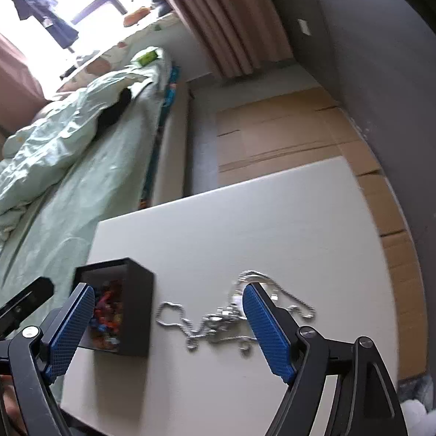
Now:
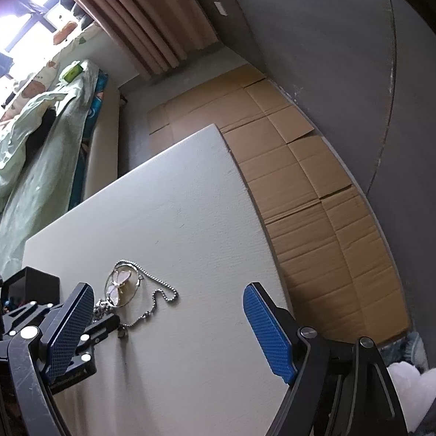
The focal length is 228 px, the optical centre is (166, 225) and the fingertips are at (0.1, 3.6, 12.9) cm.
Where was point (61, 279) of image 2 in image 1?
[156, 276]
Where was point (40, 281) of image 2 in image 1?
[139, 275]
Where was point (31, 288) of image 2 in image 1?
[130, 282]
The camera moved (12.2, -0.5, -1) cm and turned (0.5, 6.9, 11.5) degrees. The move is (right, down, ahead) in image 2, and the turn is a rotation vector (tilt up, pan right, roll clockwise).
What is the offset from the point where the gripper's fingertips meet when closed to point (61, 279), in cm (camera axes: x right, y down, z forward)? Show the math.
In image 1: (156, 276)
Lens distortion: too large to triangulate
Estimated depth ≈ 30.5 cm
Right of the camera ≈ -15.6 cm
Down from the camera ≈ 8.0 cm
From the fingertips = (right, down, depth) − fingertips = (-15.6, 8.0, 30.5) − (0.1, 3.6, 12.9) = (-15.7, 4.4, 17.6) cm
If I closed now, would that point be between the fingertips? no
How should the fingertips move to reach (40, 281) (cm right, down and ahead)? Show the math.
In image 1: (139, 275)
Lens distortion: too large to triangulate
Estimated depth ≈ 27.5 cm
Right of the camera ≈ -17.5 cm
Down from the camera ≈ 7.7 cm
From the fingertips = (right, down, depth) − fingertips = (-17.5, 7.7, 27.5) − (0.1, 3.6, 12.9) = (-17.6, 4.1, 14.6) cm
If I closed now, would that point be between the fingertips? no
